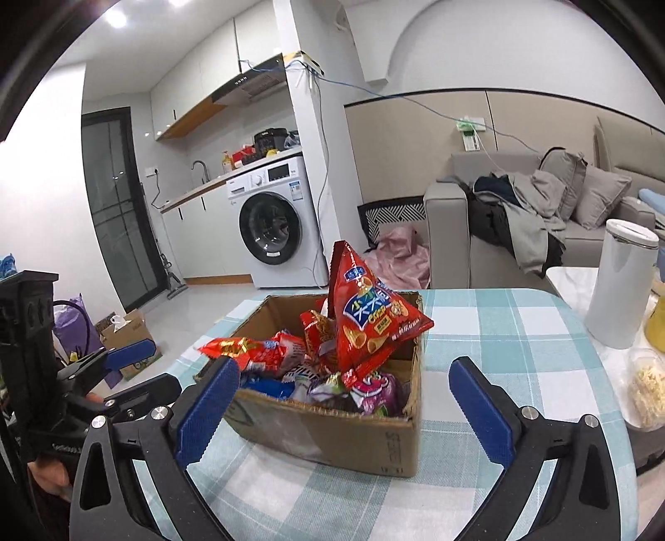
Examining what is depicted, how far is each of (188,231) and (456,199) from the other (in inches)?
86.49

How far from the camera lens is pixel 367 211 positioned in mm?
1879

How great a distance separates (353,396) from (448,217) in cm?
113.4

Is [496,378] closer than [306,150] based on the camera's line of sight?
Yes

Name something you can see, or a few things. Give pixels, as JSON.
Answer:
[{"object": "white canister", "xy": [621, 282]}]

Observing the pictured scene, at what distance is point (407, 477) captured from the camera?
0.172 meters

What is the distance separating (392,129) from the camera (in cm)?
148.8

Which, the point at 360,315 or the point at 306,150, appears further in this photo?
the point at 306,150

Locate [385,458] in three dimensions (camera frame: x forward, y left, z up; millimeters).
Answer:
(157, -31, -127)

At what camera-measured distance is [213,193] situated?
170.3cm

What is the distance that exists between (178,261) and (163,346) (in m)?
1.267

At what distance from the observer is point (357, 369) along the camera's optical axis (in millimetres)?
165

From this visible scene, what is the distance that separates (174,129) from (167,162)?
377mm

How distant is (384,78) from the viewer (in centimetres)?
124.8

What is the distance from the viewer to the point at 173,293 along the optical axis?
2198 millimetres

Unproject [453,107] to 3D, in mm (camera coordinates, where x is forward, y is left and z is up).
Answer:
(1248, -715, 1185)

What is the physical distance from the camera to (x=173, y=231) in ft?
6.856

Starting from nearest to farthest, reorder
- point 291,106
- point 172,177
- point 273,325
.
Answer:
point 273,325 < point 291,106 < point 172,177
